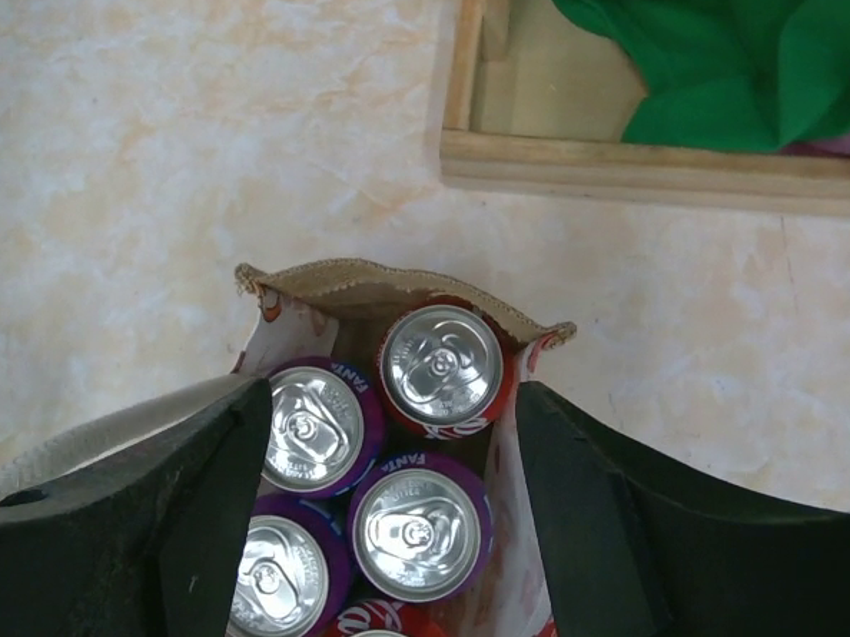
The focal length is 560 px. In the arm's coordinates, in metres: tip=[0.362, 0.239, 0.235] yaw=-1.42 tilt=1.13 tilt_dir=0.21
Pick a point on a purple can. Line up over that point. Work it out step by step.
Purple can: at (418, 516)
Where the gripper would land: (422, 415)
Error right in the picture ~ -0.002 m
Error up in the picture ~ -0.042 m
Picture right, in the arm's axes = (cos(yaw), sin(yaw)) = (cos(-1.42), sin(-1.42)) = (0.150, -0.989)
Picture up, in the arm's axes = (-sin(yaw), cos(yaw)) = (0.989, 0.150)
Move = error right * picture right + error up * picture up = -0.002 * (0.150, -0.989) + (-0.042) * (0.989, 0.150) = (-0.042, -0.004) m
New position = tip + move = (0.362, 0.239) + (-0.042, -0.004) = (0.320, 0.235) m
Distance to move = sqrt((-0.042)**2 + (-0.004)**2) = 0.042 m
Already lined up (within 0.02 m)? 0.042 >= 0.02, so no
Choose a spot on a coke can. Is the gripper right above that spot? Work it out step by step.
Coke can: at (447, 372)
Where the gripper would land: (422, 415)
Error right in the picture ~ 0.011 m
Error up in the picture ~ 0.018 m
Picture right, in the arm's axes = (cos(yaw), sin(yaw)) = (cos(-1.42), sin(-1.42)) = (0.150, -0.989)
Picture up, in the arm's axes = (-sin(yaw), cos(yaw)) = (0.989, 0.150)
Move = error right * picture right + error up * picture up = 0.011 * (0.150, -0.989) + 0.018 * (0.989, 0.150) = (0.019, -0.008) m
New position = tip + move = (0.362, 0.239) + (0.019, -0.008) = (0.381, 0.231) m
Distance to move = sqrt(0.019**2 + (-0.008)**2) = 0.021 m
Lined up (within 0.02 m)? 0.021 >= 0.02, so no
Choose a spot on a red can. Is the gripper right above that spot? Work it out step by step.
Red can: at (374, 614)
Where the gripper would land: (422, 415)
Error right in the picture ~ -0.022 m
Error up in the picture ~ -0.084 m
Picture right, in the arm's axes = (cos(yaw), sin(yaw)) = (cos(-1.42), sin(-1.42)) = (0.150, -0.989)
Picture up, in the arm's axes = (-sin(yaw), cos(yaw)) = (0.989, 0.150)
Move = error right * picture right + error up * picture up = -0.022 * (0.150, -0.989) + (-0.084) * (0.989, 0.150) = (-0.086, 0.009) m
New position = tip + move = (0.362, 0.239) + (-0.086, 0.009) = (0.276, 0.248) m
Distance to move = sqrt((-0.086)**2 + 0.009**2) = 0.086 m
Lined up (within 0.02 m)? 0.086 >= 0.02, so no
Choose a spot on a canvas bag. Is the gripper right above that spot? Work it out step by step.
Canvas bag: at (316, 315)
Where the gripper would land: (422, 415)
Error right in the picture ~ -0.058 m
Error up in the picture ~ 0.054 m
Picture right, in the arm's axes = (cos(yaw), sin(yaw)) = (cos(-1.42), sin(-1.42)) = (0.150, -0.989)
Picture up, in the arm's axes = (-sin(yaw), cos(yaw)) = (0.989, 0.150)
Move = error right * picture right + error up * picture up = -0.058 * (0.150, -0.989) + 0.054 * (0.989, 0.150) = (0.045, 0.065) m
New position = tip + move = (0.362, 0.239) + (0.045, 0.065) = (0.407, 0.304) m
Distance to move = sqrt(0.045**2 + 0.065**2) = 0.079 m
Lined up (within 0.02 m)? 0.079 >= 0.02, so no
